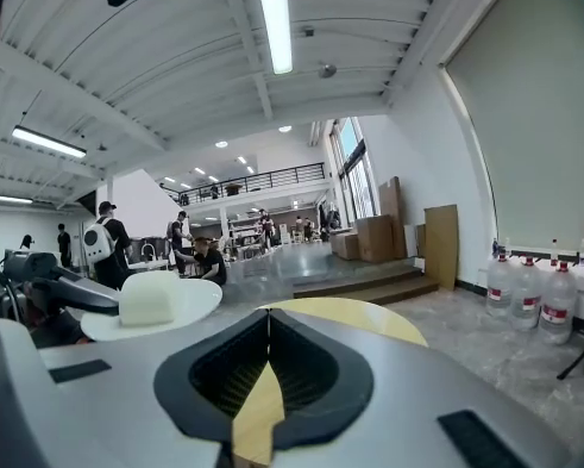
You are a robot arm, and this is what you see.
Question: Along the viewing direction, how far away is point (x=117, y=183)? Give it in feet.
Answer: Roughly 8.9ft.

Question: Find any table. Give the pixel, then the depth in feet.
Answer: (x=363, y=319), 1.7ft

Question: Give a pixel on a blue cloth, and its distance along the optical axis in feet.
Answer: No blue cloth in view, so I can't say.

